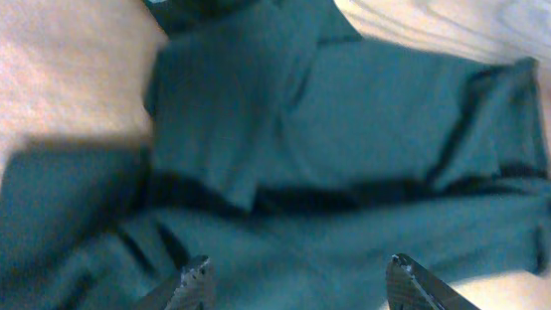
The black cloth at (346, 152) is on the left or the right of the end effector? It's right for the black cloth at (346, 152).
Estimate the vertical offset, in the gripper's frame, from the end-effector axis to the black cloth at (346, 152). Shift 51 mm down.
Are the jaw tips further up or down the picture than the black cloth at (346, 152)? In the picture, the jaw tips appear further down.
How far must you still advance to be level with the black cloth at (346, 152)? 191 mm more.
